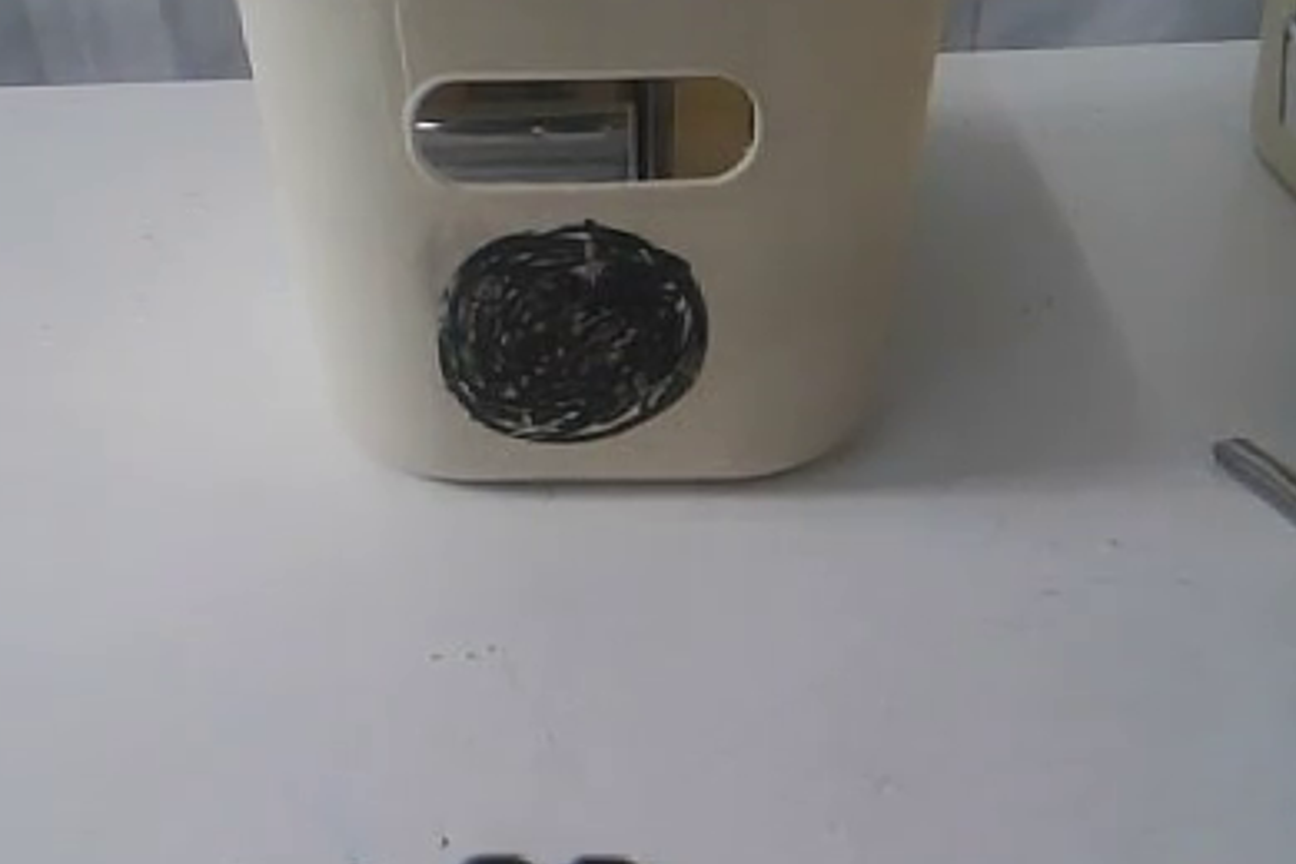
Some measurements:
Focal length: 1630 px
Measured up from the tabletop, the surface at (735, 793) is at 0 centimeters.
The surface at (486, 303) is 6 centimeters above the tabletop.
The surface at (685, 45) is 13 centimeters above the tabletop.
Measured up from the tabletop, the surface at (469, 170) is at 9 centimeters.
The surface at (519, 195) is 9 centimeters above the tabletop.
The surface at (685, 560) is 0 centimeters above the tabletop.
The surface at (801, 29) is 13 centimeters above the tabletop.
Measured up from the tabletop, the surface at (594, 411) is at 3 centimeters.
